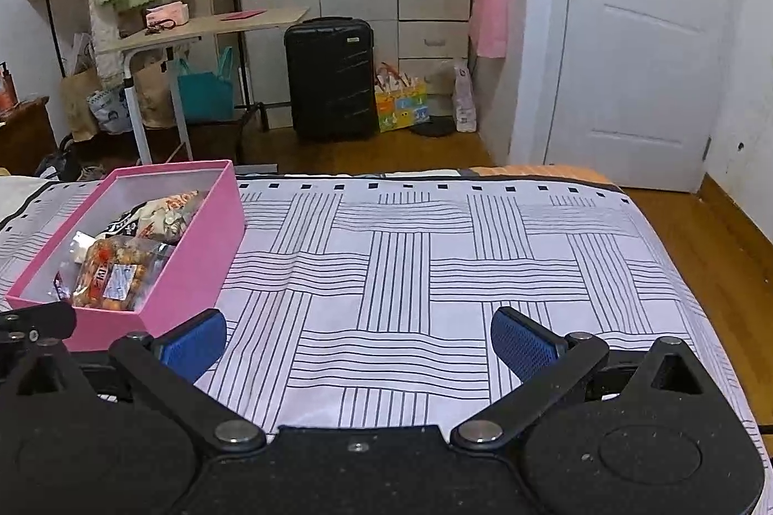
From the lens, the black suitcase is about 151.5 cm away.
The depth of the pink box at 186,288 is 38.8 cm.
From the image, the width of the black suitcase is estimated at 34.0 cm.
